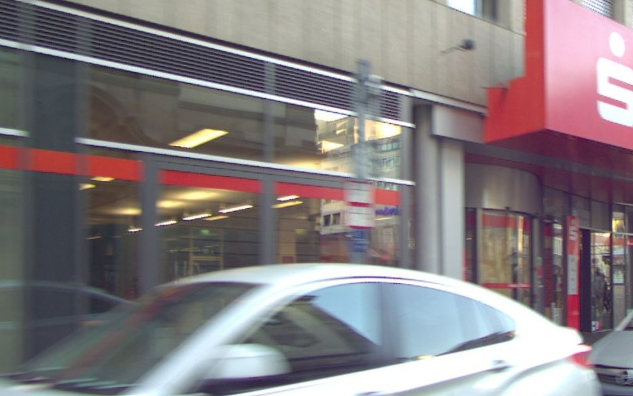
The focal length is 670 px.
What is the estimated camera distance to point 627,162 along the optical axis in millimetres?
11969

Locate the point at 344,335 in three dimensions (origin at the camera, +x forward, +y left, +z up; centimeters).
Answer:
(342, -15, -67)

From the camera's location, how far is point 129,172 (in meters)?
7.48

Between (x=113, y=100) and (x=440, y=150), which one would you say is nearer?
(x=113, y=100)

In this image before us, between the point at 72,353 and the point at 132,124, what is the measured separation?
285 inches

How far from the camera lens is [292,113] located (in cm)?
926

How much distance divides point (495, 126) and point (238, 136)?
12.8 feet

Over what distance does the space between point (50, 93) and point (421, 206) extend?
5.05 m

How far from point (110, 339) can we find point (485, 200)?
30.7 ft

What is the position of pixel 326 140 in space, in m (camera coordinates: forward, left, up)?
(10.86, -0.20, 0.86)

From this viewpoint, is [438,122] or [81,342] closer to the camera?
[81,342]

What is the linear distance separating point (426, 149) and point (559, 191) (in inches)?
294

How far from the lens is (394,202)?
30.7 feet

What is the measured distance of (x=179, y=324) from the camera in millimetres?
2956

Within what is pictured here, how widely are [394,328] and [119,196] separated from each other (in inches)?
594

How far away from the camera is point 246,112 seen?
920cm

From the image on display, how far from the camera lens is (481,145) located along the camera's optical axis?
10701mm

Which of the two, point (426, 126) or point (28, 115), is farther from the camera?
point (426, 126)

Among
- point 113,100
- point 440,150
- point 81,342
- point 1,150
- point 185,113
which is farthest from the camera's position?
point 440,150

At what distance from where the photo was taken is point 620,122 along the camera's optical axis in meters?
10.4

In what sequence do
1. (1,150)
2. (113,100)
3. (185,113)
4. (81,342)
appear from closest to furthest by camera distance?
(81,342), (1,150), (113,100), (185,113)

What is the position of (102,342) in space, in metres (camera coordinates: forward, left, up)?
(3.30, 0.98, -0.66)

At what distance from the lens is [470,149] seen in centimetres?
1112
